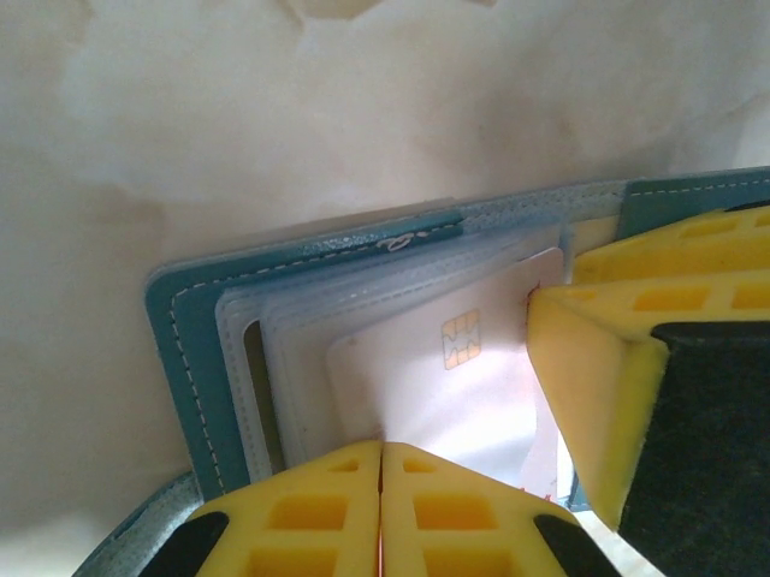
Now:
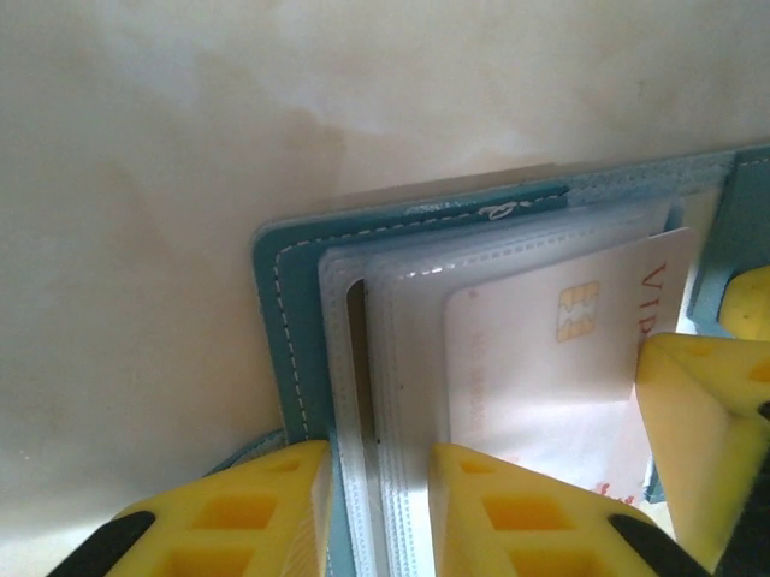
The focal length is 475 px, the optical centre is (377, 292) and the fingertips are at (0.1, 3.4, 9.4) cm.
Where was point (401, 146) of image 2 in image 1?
[231, 209]
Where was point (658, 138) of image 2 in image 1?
[510, 176]
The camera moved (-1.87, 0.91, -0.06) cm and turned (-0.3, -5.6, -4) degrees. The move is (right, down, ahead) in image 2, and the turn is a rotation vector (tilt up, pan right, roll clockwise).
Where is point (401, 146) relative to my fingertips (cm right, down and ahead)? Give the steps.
Match in image 1: (231, 209)
Lens distortion: small
Without the rotation = (231, 209) rotated by (0.3, 5.6, 4) degrees = (286, 200)
Shift in x = 286 - 401 = -115 px
Pixels from centre = 286 - 377 = -91 px
Depth = (focal length · move right - pixels from centre · move ahead) / shift = (475 · (-1.87) - (-91) · (-0.06)) / (-115) = (-888.25 - 5.46) / (-115) = -893.71 / (-115) = 7.8 cm
Right of the camera = (x - centre x) · depth / focal length = (401 - 377) · 7.8 / 475 = 0.4 cm
Down from the camera = (y - centre y) · depth / focal length = (146 - 292) · 7.8 / 475 = -2.4 cm
Offset = (right, down, depth) - fingertips = (0.4, -2.4, 7.8) - (0.1, 3.4, 9.4) = (0.3, -5.8, -1.6) cm
Between the fingers? no
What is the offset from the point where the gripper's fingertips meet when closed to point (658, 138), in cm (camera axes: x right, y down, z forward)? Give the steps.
Match in image 1: (510, 176)
Lens distortion: small
Without the rotation = (510, 176) rotated by (0.3, 5.6, 4) degrees = (570, 181)
Shift in x = 570 - 658 = -88 px
Pixels from centre = 570 - 377 = 193 px
Depth = (focal length · move right - pixels from centre · move ahead) / shift = (475 · (-1.87) - 193 · (-0.06)) / (-88) = (-888.25 - (-11.58)) / (-88) = -876.67 / (-88) = 10.0 cm
Right of the camera = (x - centre x) · depth / focal length = (658 - 377) · 10.0 / 475 = 5.9 cm
Down from the camera = (y - centre y) · depth / focal length = (138 - 292) · 10.0 / 475 = -3.2 cm
Offset = (right, down, depth) - fingertips = (5.9, -3.2, 10.0) - (0.1, 3.4, 9.4) = (5.8, -6.6, 0.6) cm
Between the fingers? no
